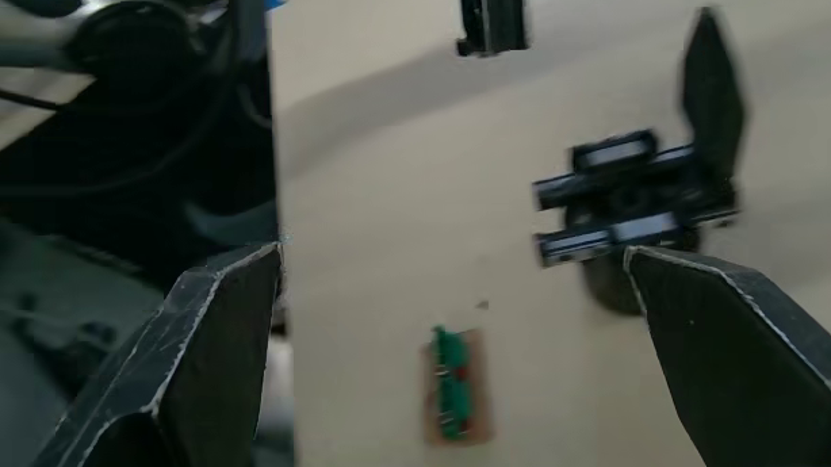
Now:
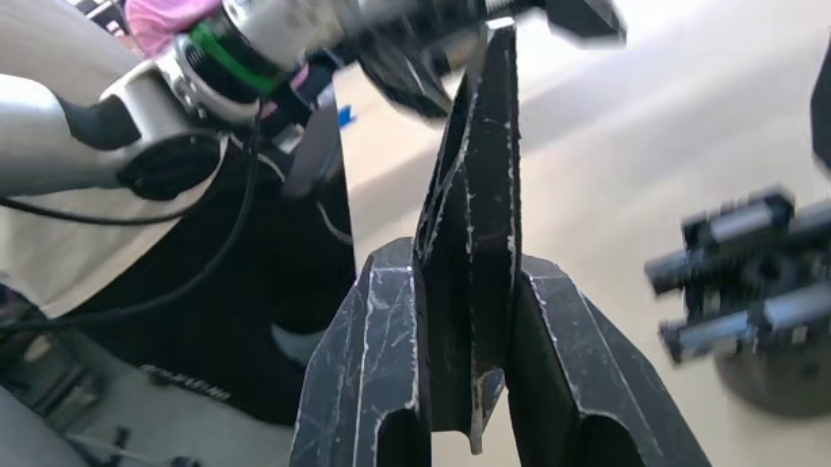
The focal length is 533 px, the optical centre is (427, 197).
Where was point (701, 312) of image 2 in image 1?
[567, 226]
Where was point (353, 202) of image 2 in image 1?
[278, 91]
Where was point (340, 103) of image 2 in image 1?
out of view
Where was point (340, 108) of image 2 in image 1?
out of view
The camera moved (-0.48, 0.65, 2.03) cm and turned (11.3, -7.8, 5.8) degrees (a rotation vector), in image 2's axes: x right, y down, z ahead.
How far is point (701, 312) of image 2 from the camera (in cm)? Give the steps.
Match in image 1: (567, 226)
Lens distortion: small
Corrected for the turn = (567, 226) rotated by (-11.3, 7.8, -5.8) degrees = (661, 318)
Parallax in x = 661 - 701 = -40 px
Pixels from centre = 661 - 427 = 234 px
Depth = (focal length * move right - pixels from centre * move ahead) / parallax = (533 * (-0.48) - 234 * 2.03) / (-40) = (-255.84 - 475.02) / (-40) = -730.86 / (-40) = 18.3 cm
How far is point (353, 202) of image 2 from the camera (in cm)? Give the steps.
Match in image 1: (278, 91)
Lens distortion: small
Corrected for the turn = (278, 91) rotated by (-11.3, 7.8, -5.8) degrees = (351, 210)
Parallax in y = 210 - 202 = 8 px, too small to triangulate
Depth: about 40.5 cm
